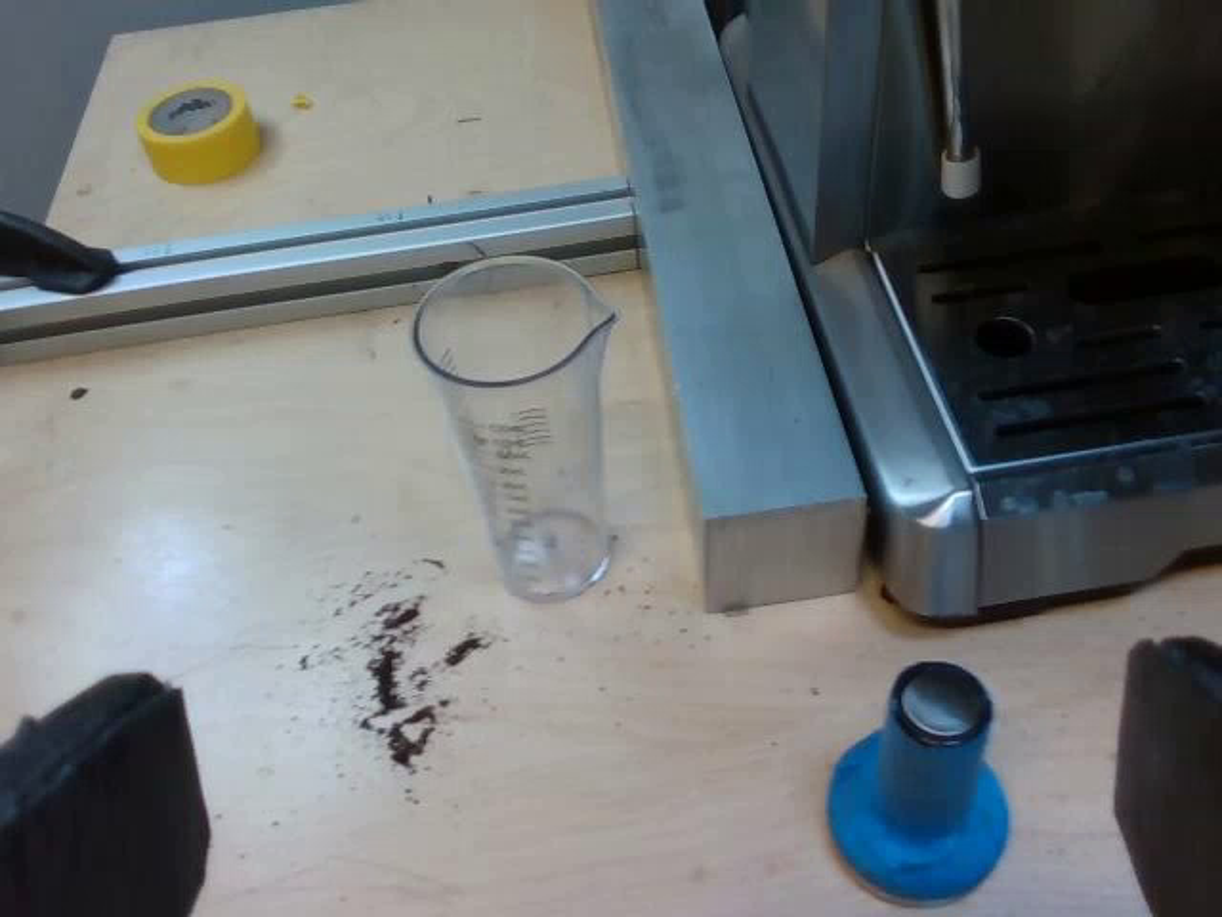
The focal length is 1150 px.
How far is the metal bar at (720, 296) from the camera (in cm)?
41.4
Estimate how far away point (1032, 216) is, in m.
0.424
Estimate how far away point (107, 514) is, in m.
0.445
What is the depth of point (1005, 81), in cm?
38.8
